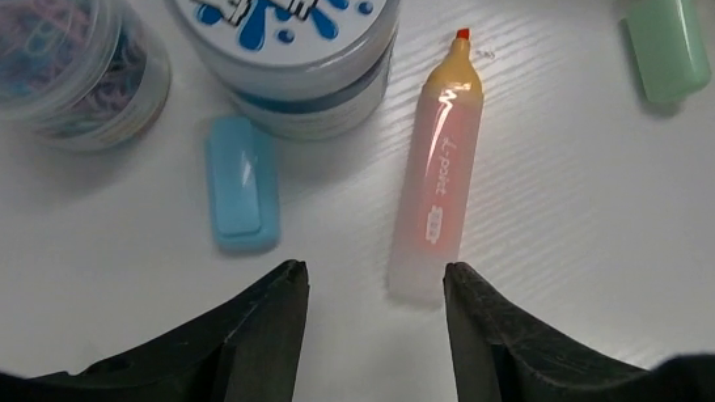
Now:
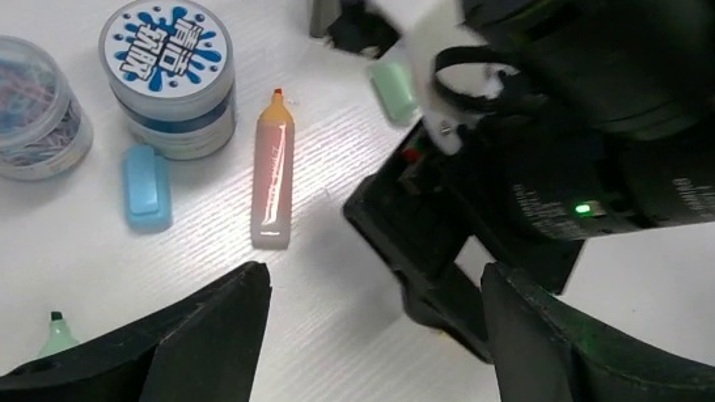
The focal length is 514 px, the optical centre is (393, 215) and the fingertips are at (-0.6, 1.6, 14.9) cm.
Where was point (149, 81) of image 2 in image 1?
[242, 28]
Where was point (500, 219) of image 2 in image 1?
out of view
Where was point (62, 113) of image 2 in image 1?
[108, 55]
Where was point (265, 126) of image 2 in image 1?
[434, 98]
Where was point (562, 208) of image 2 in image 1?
out of view
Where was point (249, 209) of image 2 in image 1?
[390, 241]
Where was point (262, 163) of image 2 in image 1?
[424, 165]
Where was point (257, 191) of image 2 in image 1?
[408, 215]
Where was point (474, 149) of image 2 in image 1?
out of view
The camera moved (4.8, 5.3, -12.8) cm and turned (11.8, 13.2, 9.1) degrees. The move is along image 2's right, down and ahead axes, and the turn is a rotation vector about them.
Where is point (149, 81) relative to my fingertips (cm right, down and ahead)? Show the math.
In image 1: (242, 28)
Lens distortion: small
Corrected for the turn = (242, 28) rotated by (-11.8, -13.2, -9.1) degrees = (91, 165)
Disparity in y = 165 - 81 = 84 px
Pixels from centre = 165 - 215 = -50 px
Depth = (focal length * move down - pixels from centre * move ahead) / disparity = (514 * 5.3 - (-50) * (-12.8)) / 84 = (2724.2 - 640) / 84 = 2084.2 / 84 = 24.8 cm
Right of the camera = (x - centre x) * depth / focal length = (149 - 393) * 24.8 / 514 = -11.8 cm
Down from the camera = (y - centre y) * depth / focal length = (81 - 215) * 24.8 / 514 = -6.5 cm
From the fingertips = (right, down, depth) - fingertips = (-11.8, -6.5, 24.8) - (-0.6, 1.6, 14.9) = (-11.2, -8.1, 9.9) cm
Between the fingers? no
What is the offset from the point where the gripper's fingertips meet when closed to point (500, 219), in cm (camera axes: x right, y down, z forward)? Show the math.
In image 1: out of view, so can't triangulate
Estimated depth ≈ 20.2 cm
Right of the camera = (x - centre x) * depth / focal length = (500 - 393) * 20.2 / 514 = 4.2 cm
Down from the camera = (y - centre y) * depth / focal length = (219 - 215) * 20.2 / 514 = 0.2 cm
From the fingertips = (right, down, depth) - fingertips = (4.2, 0.2, 20.2) - (-0.6, 1.6, 14.9) = (4.8, -1.4, 5.3) cm
Between the fingers? no
